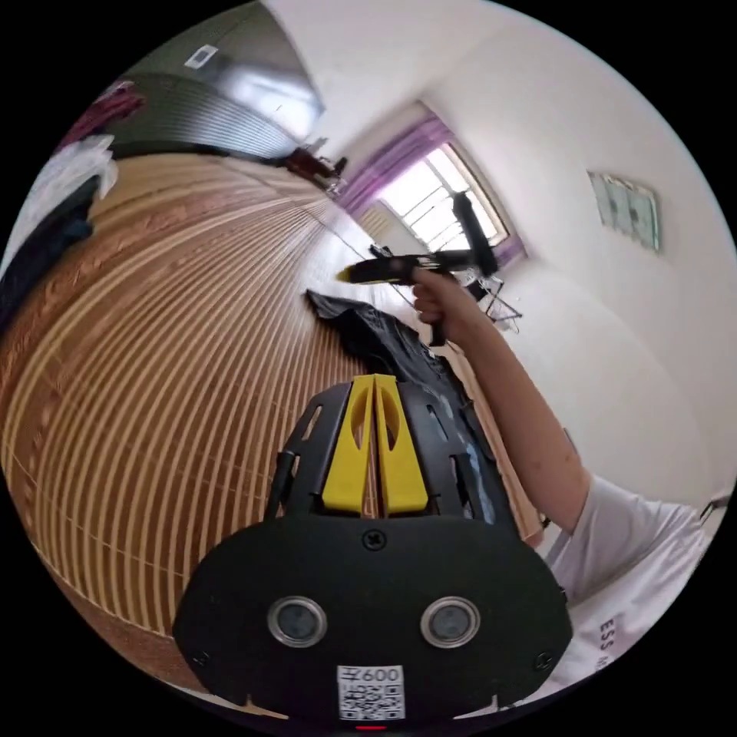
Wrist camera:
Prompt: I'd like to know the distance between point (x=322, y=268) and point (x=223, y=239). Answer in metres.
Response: 0.160 m

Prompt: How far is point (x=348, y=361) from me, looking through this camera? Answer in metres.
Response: 0.258 m

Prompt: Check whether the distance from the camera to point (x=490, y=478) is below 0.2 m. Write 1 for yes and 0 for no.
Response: 0

